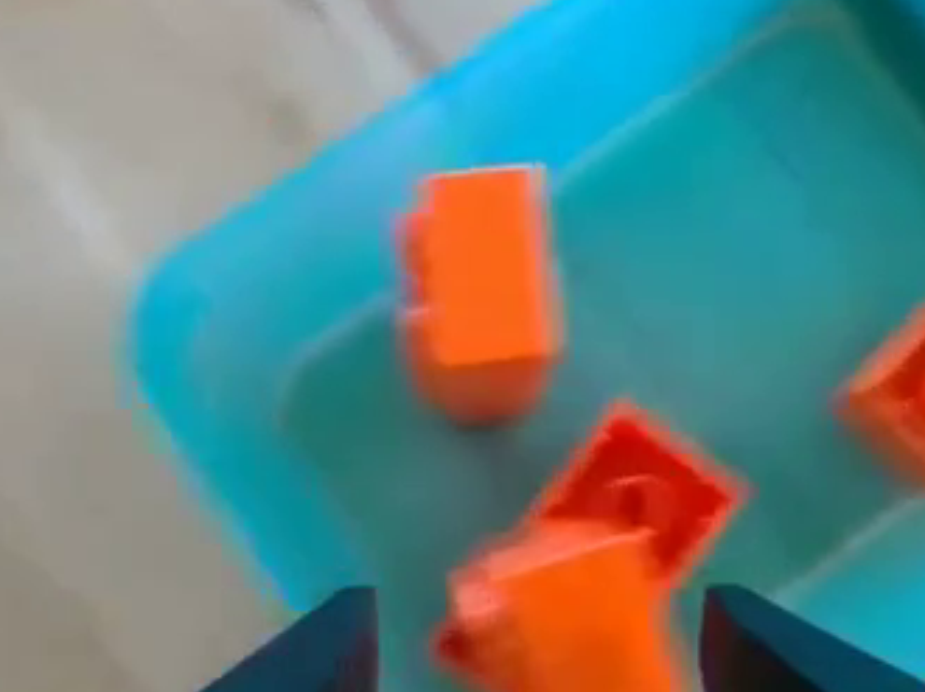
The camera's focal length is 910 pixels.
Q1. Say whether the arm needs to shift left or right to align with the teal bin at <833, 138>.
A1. right

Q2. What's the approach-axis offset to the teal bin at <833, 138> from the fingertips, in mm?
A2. 134 mm

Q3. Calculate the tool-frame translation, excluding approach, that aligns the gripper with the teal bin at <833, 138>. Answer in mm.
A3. right by 77 mm and up by 53 mm

